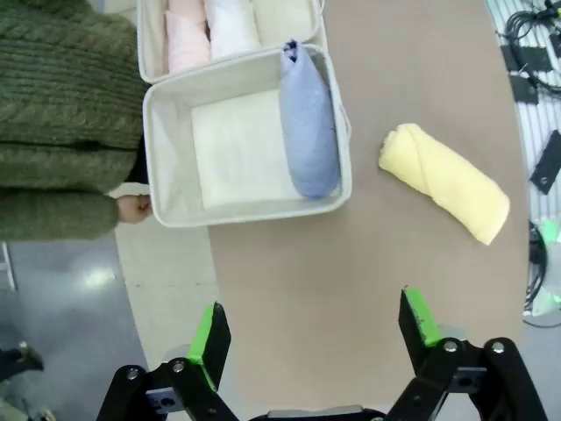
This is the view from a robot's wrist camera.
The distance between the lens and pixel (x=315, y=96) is 368 mm.
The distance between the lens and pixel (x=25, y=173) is 377 mm.
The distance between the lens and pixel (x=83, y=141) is 467 mm.
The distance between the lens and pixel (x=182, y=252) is 1585 mm.
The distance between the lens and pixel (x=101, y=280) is 1780 mm.
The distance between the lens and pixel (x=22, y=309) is 2139 mm.
